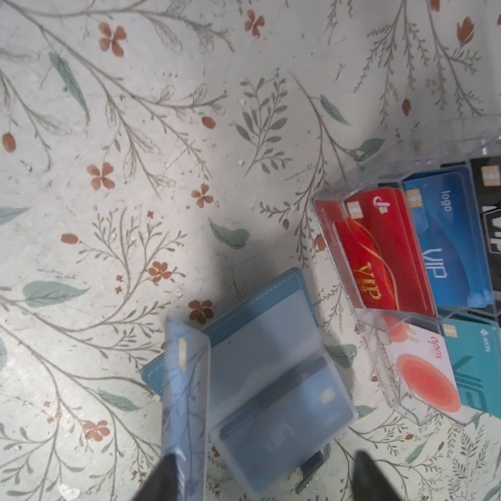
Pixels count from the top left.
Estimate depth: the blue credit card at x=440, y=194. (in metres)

0.193

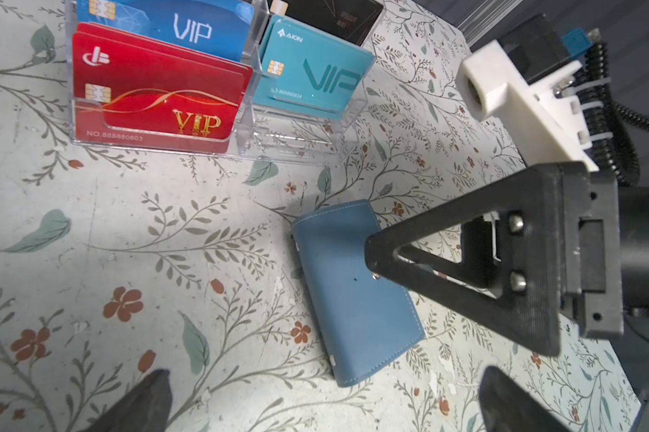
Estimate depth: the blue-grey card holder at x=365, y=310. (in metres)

0.210

